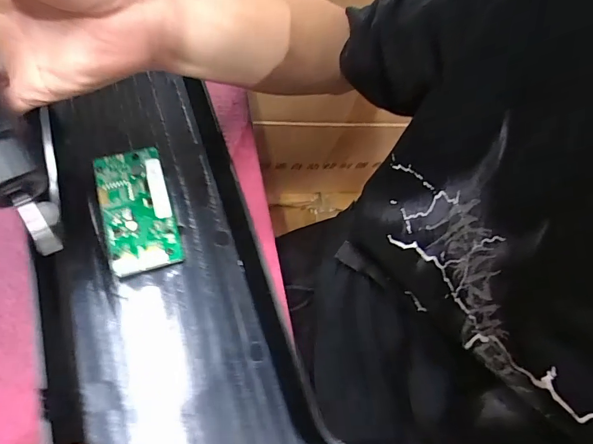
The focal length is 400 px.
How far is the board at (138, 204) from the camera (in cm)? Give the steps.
Endpoints: (121, 152), (149, 270)
True size: about 8.8 cm
Size in the image = sqrt((149 - 121)^2 + (270 - 152)^2) = 121 px
Distance = focal length * true size / size in the image = 400 * 8.8 / 121 = 29.1 cm
